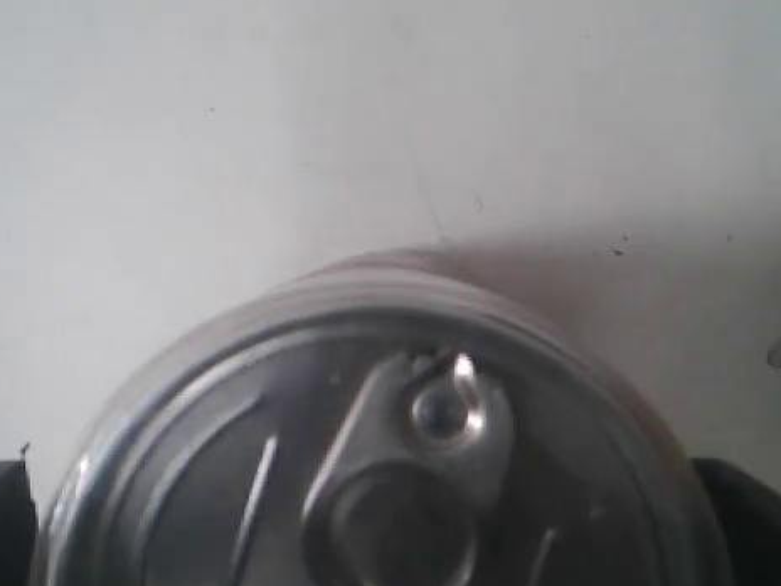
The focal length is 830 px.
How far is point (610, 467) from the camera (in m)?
0.087
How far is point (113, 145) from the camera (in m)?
0.212
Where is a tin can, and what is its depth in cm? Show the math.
Location: (371, 512)
Endpoints: (58, 496), (702, 496)
Span in pixels = 702 − 58 = 644 px
Real span ≈ 6.8 cm
Distance from the camera = focal length × real span / span in pixels = 830 × 6.8 / 644 = 8.8 cm
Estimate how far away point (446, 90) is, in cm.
20.5
